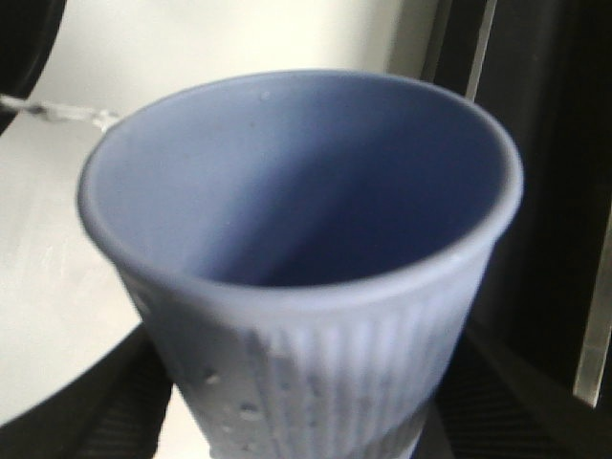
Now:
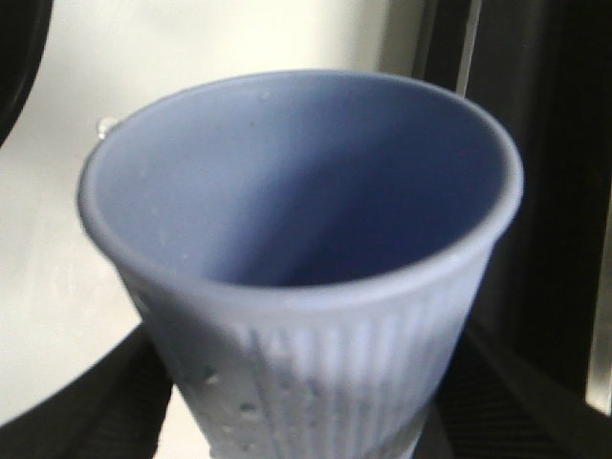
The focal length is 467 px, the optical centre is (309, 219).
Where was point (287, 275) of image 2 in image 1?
[292, 270]
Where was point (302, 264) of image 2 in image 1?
[309, 260]
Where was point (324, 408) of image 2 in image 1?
moved
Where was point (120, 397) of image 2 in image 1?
on the gripper
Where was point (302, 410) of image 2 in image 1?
moved
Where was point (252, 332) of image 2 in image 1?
moved
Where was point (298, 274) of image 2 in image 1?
[304, 270]
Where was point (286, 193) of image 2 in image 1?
[299, 188]
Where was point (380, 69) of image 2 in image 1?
[389, 72]
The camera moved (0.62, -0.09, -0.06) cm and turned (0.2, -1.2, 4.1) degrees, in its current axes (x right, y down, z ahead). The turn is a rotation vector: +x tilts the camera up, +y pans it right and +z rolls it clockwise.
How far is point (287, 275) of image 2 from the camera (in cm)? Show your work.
In image 1: (292, 270)
Lens distortion: small
Without the rotation = (292, 270) rotated by (-0.2, 1.2, -4.1) degrees = (306, 272)
Shift in x = 306 − 287 = 19 px
Pixels from centre = 306 − 309 = -3 px
Depth = (focal length × move right − pixels from centre × move ahead) / shift = (467 × 0.62 − (-3) × (-0.06)) / 19 = (289.54 − 0.18) / 19 = 289.36 / 19 = 15.2 cm
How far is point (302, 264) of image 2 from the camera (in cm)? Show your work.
In image 1: (309, 260)
Lens distortion: small
Without the rotation = (309, 260) rotated by (-0.2, 1.2, -4.1) degrees = (322, 261)
Shift in x = 322 − 302 = 20 px
Pixels from centre = 322 − 309 = 13 px
Depth = (focal length × move right − pixels from centre × move ahead) / shift = (467 × 0.62 − 13 × (-0.06)) / 20 = (289.54 − (-0.78)) / 20 = 290.32 / 20 = 14.5 cm
